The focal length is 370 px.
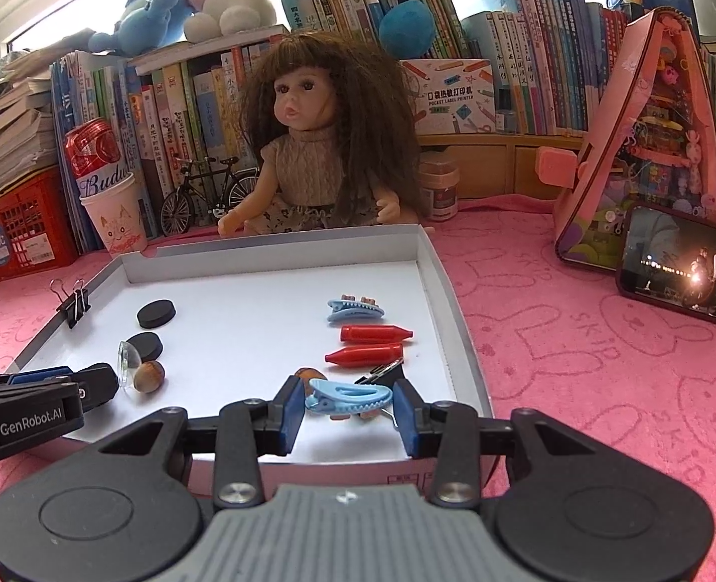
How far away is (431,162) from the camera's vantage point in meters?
0.391

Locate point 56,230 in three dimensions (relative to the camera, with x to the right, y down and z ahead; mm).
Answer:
(-436, -91, 408)

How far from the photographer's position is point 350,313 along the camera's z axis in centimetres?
25.9

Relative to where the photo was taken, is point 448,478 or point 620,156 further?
point 620,156

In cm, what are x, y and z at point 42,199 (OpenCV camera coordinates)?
(-45.0, -13.3, 38.1)

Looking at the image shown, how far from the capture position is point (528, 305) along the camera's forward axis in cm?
26.2

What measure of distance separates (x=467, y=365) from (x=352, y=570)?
5.73 inches

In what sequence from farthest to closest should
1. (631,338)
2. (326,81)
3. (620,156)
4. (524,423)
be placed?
(326,81) → (620,156) → (631,338) → (524,423)

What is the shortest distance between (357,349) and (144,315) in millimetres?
182

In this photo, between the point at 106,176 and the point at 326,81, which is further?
the point at 106,176

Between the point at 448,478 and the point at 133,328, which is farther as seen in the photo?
the point at 133,328

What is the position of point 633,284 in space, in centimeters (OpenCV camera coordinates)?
(23.0, -0.6, 25.0)

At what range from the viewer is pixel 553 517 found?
0.149 feet

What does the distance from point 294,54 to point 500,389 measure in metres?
0.321

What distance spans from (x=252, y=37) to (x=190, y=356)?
0.385 m

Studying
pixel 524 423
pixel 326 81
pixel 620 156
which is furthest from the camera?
pixel 326 81

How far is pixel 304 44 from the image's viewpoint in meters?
0.286

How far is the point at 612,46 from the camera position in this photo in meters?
0.376

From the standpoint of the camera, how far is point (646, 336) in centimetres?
21.2

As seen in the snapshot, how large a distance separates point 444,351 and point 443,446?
6.04 inches

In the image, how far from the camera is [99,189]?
1.163ft

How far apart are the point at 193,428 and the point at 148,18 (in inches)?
21.75

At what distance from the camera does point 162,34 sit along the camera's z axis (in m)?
0.394
